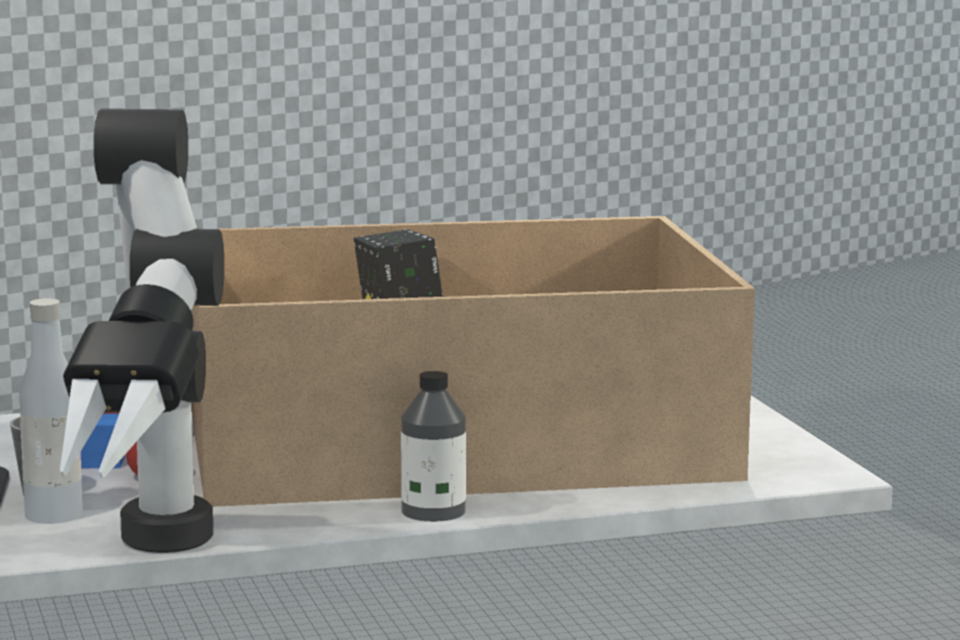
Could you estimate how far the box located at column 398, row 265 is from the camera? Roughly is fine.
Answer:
2.5 meters
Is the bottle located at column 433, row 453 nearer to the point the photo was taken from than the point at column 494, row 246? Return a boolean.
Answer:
True
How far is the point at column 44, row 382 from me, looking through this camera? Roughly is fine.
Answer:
2.3 meters
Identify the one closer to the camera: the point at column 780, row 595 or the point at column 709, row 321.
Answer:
The point at column 709, row 321
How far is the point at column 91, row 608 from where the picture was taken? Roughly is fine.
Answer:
4.1 meters
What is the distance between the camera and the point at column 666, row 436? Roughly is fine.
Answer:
2.4 meters
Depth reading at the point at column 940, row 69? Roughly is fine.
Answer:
7.1 meters
